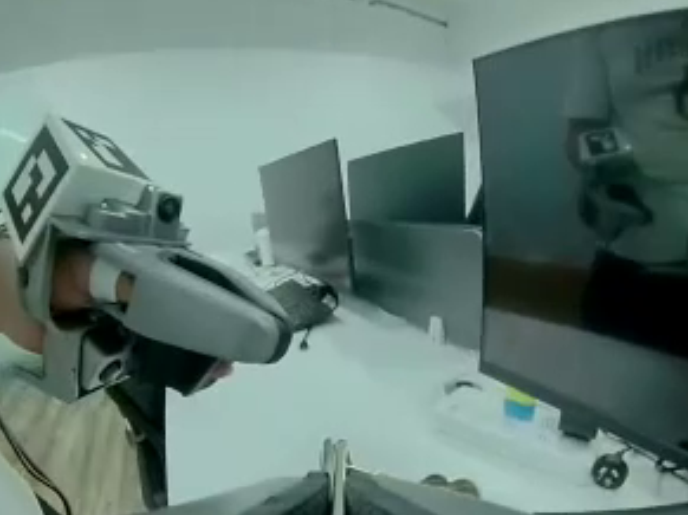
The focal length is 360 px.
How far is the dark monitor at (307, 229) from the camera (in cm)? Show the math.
True span ≈ 36.2 cm
Endpoints: (298, 151), (313, 275)
Span in the image = sqrt((313 - 298)^2 + (275 - 151)^2) = 125 px
Depth = focal length * true span / span in the image = 360 * 36.2 / 125 = 104.3 cm
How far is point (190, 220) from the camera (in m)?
2.891
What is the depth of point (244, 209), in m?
3.080
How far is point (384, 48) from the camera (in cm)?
344.2
